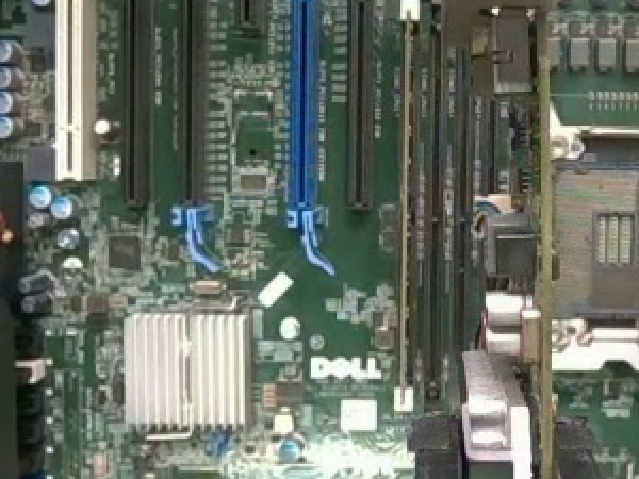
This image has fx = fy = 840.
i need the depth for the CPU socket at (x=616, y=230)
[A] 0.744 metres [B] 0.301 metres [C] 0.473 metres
[B]
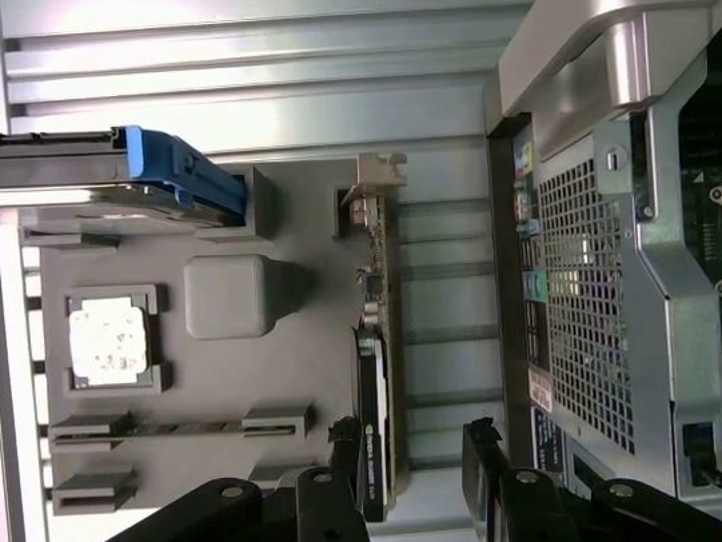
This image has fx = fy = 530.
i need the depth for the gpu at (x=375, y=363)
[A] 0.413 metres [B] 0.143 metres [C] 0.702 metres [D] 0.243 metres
[D]
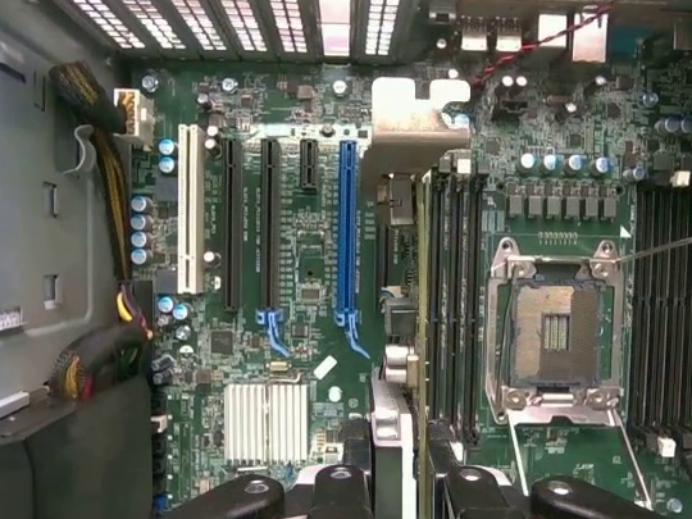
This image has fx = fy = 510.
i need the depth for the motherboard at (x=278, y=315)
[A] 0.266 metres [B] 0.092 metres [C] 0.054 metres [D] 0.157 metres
[A]
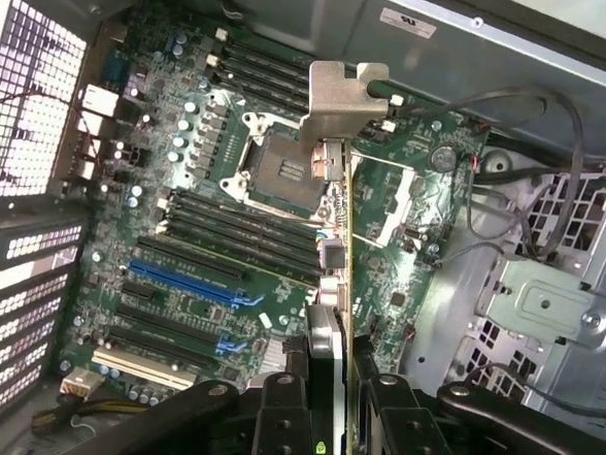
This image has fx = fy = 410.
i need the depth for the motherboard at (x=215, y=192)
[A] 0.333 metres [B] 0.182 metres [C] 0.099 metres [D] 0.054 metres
[A]
